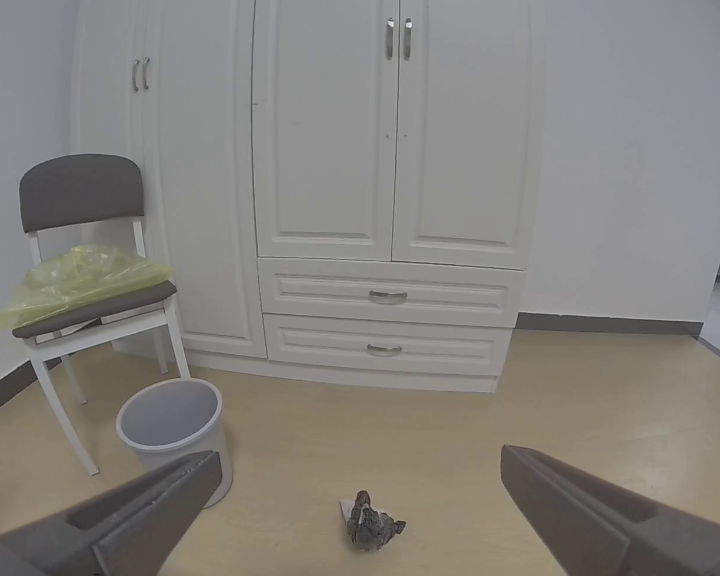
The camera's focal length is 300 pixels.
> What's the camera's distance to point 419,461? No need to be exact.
71 centimeters
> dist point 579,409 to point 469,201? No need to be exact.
80 centimeters
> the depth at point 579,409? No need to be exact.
87 centimeters
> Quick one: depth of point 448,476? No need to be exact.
67 centimeters
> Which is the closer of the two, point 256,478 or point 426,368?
point 256,478
